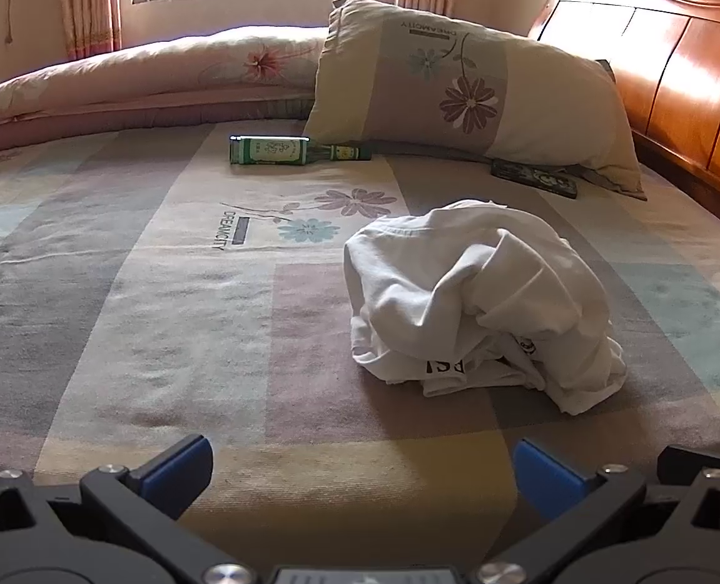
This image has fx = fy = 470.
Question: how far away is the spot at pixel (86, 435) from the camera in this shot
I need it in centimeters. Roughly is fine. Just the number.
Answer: 29

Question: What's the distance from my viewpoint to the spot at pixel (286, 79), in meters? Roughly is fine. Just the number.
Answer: 0.94

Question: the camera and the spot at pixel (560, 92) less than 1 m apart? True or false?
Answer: True.

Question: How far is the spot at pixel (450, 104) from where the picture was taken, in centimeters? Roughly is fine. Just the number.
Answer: 78

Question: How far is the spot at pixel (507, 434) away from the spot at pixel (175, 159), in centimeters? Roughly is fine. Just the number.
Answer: 72

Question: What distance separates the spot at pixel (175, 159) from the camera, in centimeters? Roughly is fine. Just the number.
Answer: 77

